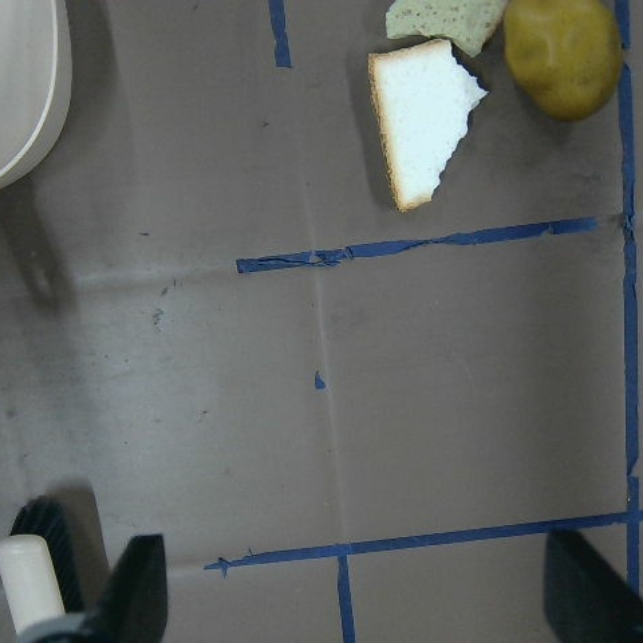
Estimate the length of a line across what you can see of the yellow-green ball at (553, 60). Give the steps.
Real span ≈ 7.1 cm
Edge pixels: (505, 60), (622, 60)
Span in pixels = 622 - 505 = 117 px
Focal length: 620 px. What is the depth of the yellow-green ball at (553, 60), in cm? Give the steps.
Distance from the camera = focal length · real span / span in pixels = 620 · 7.1 / 117 = 37.6 cm
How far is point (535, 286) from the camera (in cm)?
46.3
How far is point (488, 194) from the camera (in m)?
0.449
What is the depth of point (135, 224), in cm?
45.2
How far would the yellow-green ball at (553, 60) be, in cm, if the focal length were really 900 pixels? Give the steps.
Distance from the camera = focal length · real span / span in pixels = 900 · 7.1 / 117 = 54.6 cm
